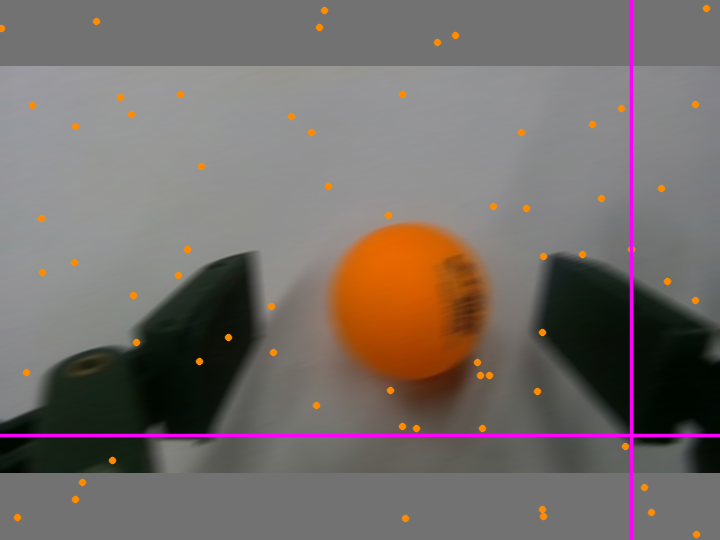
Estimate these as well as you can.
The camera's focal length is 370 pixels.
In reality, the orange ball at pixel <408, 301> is 0.04 metres wide.
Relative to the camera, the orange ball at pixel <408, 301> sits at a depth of 0.08 metres.
